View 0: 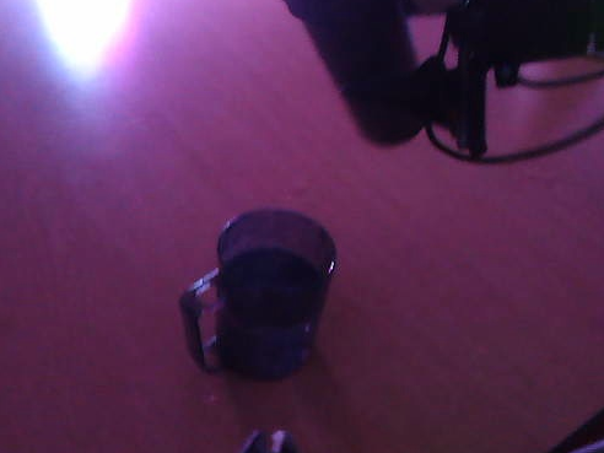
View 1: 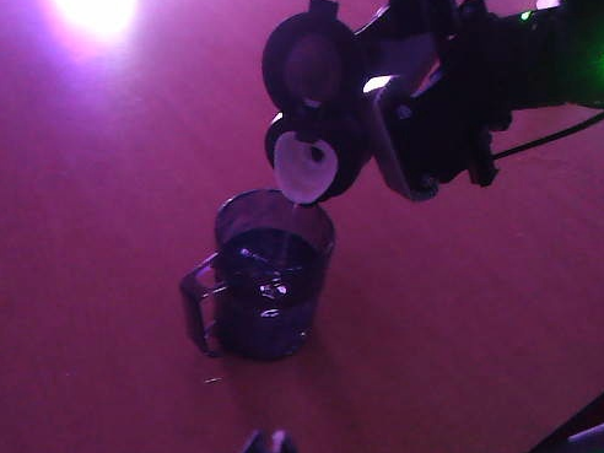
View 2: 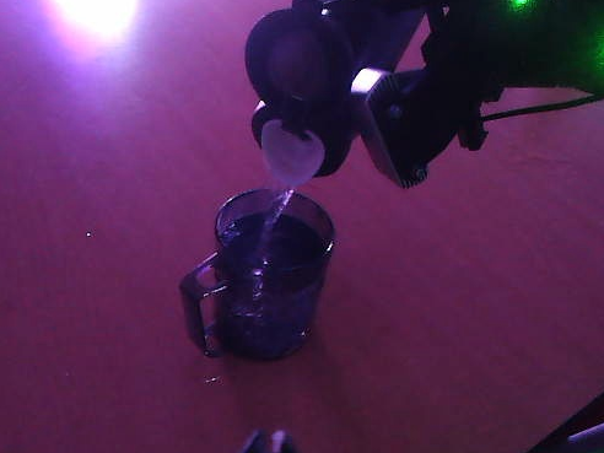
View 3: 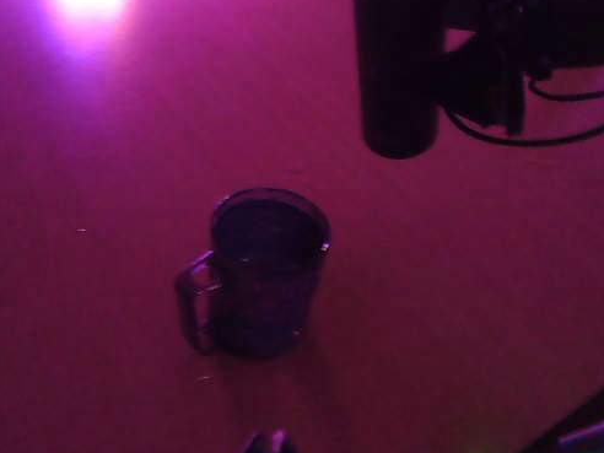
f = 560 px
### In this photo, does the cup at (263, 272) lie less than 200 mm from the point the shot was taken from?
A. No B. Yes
A

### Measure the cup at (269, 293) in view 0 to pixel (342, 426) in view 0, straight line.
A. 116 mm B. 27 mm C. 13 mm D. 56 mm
A

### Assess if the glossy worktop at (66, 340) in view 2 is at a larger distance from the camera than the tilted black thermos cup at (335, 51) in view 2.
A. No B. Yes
B

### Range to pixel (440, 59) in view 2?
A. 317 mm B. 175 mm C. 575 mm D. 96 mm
A

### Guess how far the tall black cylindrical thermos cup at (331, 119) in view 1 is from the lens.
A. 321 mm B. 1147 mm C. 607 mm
A

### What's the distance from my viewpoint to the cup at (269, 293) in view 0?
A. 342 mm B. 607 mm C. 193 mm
A

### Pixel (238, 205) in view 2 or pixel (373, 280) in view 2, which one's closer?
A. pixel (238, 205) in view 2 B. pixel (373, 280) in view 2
A

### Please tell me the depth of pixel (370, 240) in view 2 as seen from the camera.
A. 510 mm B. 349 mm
A

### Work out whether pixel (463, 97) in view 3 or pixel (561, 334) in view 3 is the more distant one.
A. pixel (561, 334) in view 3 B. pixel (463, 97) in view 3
A

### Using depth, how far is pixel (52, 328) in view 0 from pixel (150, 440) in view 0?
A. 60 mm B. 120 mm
B

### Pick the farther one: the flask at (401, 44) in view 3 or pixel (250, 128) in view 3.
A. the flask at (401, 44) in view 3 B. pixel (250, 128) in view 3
B

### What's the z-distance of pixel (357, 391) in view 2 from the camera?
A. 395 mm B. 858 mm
A

